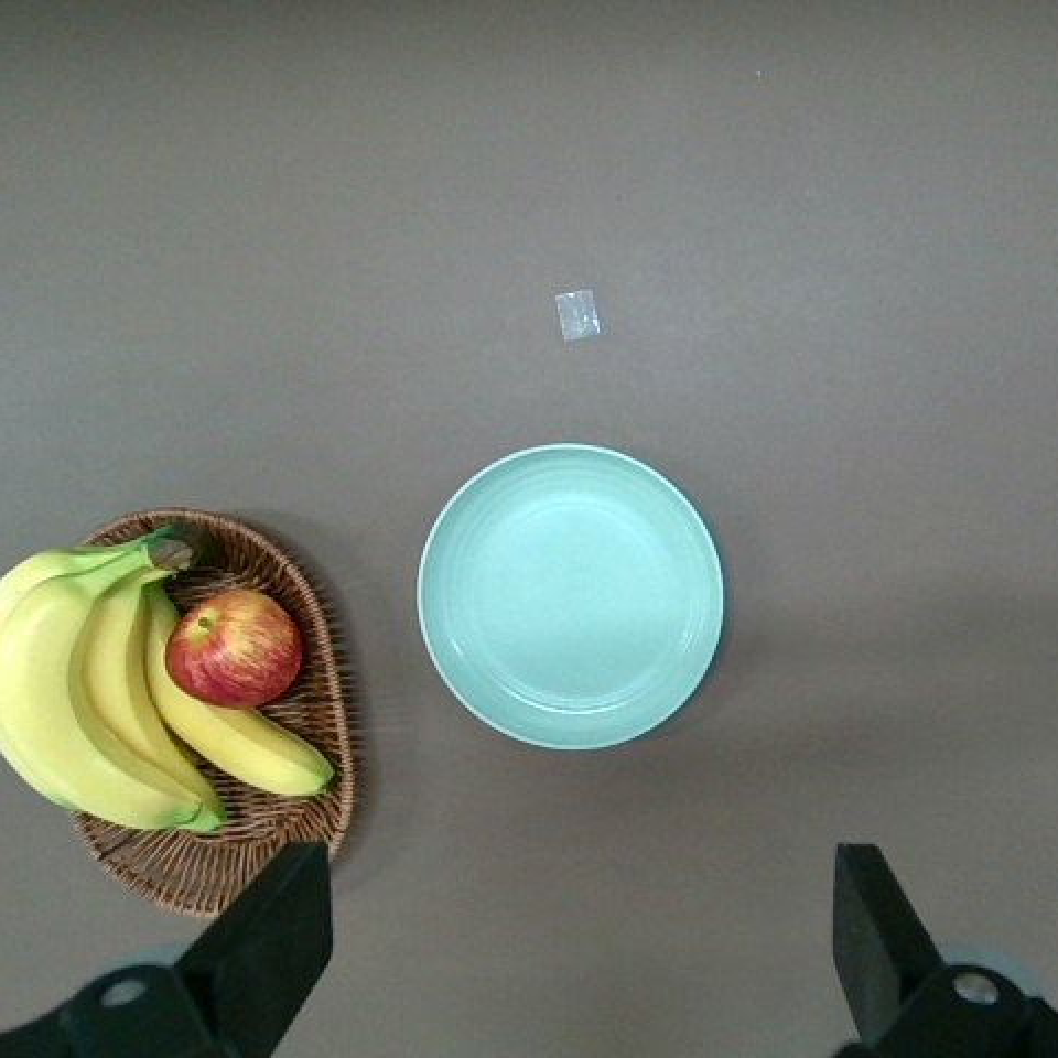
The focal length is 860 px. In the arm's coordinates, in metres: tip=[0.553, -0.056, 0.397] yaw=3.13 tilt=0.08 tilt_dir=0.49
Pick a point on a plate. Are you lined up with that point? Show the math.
Plate: pixel (569, 598)
Where the gripper would land: (669, 555)
Error right in the picture ~ -0.066 m
Error up in the picture ~ -0.028 m
Picture right, in the arm's axes = (cos(yaw), sin(yaw)) = (cos(3.13), sin(3.13)) = (-1.000, 0.012)
Picture up, in the arm's axes = (-sin(yaw), cos(yaw)) = (-0.012, -1.000)
Move = error right * picture right + error up * picture up = -0.066 * (-1.000, 0.012) + (-0.028) * (-0.012, -1.000) = (0.066, 0.027) m
Target = tip + move = (0.553, -0.056) + (0.066, 0.027) = (0.619, -0.029) m
Length of the move = sqrt(0.066**2 + 0.027**2) = 0.071 m
Lined up (within 0.02 m)? 0.071 >= 0.02, so no
